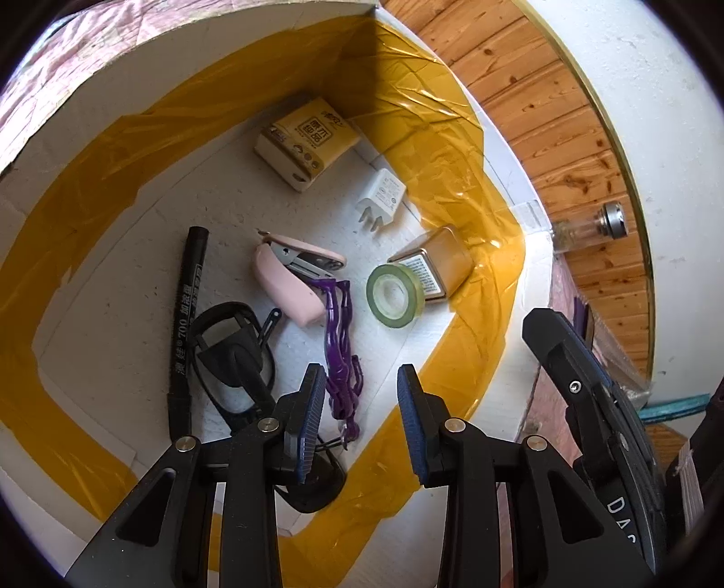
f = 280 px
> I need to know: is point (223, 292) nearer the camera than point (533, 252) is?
yes
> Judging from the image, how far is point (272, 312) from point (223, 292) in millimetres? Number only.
34
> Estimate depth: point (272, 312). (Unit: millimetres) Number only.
169
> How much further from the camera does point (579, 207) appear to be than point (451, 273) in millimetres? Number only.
201
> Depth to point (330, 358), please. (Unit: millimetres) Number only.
177
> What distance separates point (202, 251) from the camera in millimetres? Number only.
145
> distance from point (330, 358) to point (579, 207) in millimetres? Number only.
572
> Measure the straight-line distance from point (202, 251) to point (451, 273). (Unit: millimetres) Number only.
180
